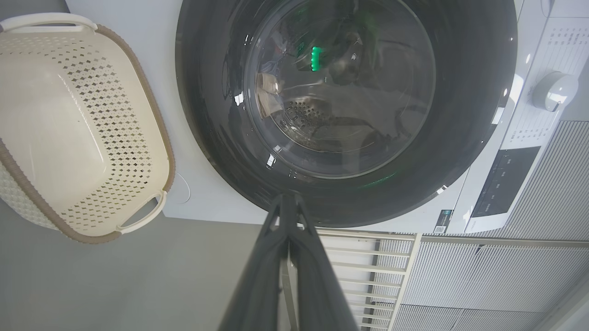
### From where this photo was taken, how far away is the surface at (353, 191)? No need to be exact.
about 0.40 metres

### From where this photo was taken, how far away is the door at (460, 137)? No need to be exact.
about 0.32 metres

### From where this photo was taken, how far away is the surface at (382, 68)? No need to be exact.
about 0.34 metres

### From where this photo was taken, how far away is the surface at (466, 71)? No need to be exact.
about 0.28 metres

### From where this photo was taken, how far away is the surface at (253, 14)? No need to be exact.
about 0.31 metres

